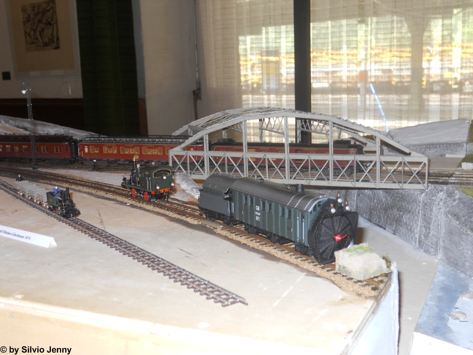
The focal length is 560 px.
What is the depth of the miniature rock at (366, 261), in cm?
39.3
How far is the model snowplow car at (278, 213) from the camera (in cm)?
48.3
